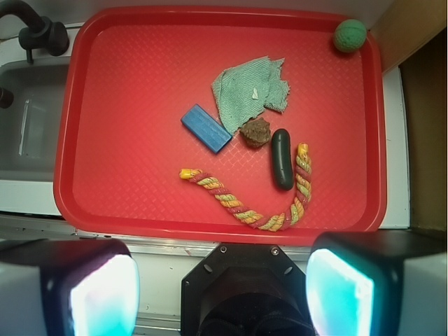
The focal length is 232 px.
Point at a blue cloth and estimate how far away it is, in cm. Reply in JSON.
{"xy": [246, 92], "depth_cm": 28.9}
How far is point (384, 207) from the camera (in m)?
0.269
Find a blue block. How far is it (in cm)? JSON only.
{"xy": [206, 128], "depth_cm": 28.5}
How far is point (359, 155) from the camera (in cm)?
28.9
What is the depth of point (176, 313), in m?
0.278
